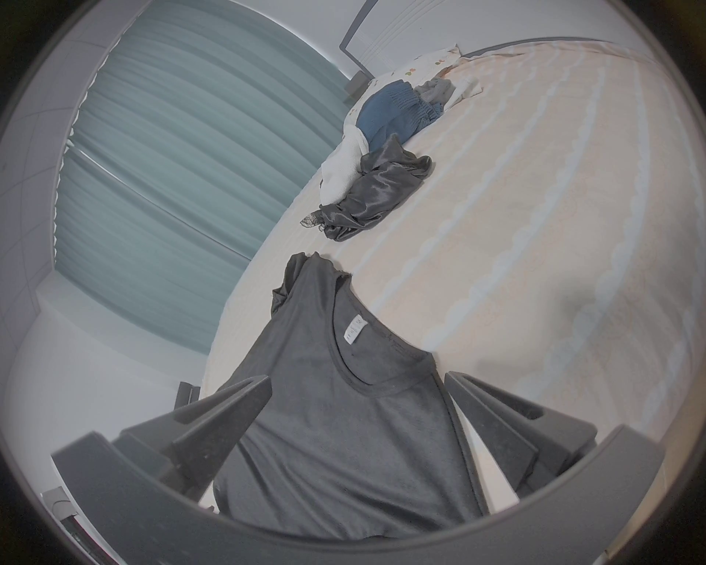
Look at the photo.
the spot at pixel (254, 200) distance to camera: 1360 mm
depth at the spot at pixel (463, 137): 228 mm
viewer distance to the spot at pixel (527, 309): 102 mm
